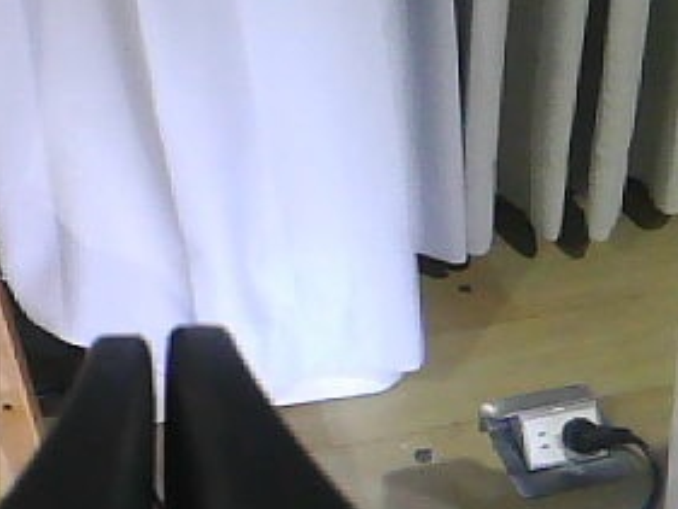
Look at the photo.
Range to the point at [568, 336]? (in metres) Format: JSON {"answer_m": 1.47}
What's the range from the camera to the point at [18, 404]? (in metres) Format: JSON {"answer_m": 1.20}
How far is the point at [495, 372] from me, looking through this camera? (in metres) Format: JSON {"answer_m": 1.43}
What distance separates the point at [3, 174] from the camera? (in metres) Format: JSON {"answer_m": 1.07}
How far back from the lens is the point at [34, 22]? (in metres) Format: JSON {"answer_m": 1.07}
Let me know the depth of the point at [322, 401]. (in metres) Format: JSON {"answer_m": 1.40}
